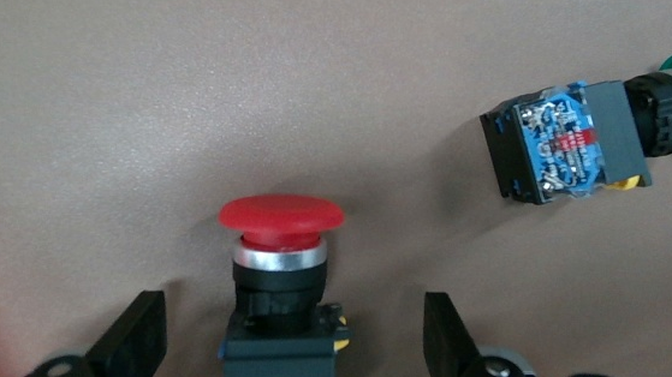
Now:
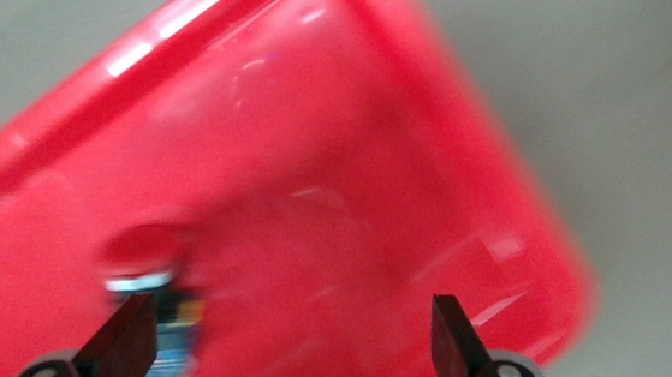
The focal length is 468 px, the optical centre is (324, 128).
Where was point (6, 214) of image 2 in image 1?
out of view
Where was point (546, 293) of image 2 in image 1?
out of view
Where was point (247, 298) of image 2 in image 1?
out of view
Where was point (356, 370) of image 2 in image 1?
out of view
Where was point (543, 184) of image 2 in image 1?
out of view
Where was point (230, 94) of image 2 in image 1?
out of view
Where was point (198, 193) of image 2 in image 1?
out of view
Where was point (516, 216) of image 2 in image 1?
out of view
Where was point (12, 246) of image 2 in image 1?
out of view
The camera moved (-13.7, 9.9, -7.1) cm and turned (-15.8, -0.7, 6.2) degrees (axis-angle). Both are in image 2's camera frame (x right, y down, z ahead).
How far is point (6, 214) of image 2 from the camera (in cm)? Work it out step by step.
Match in image 1: out of view, so can't triangulate
Estimated depth: about 23.6 cm
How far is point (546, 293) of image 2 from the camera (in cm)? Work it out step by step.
Match in image 1: out of view, so can't triangulate
Estimated depth: about 24.7 cm
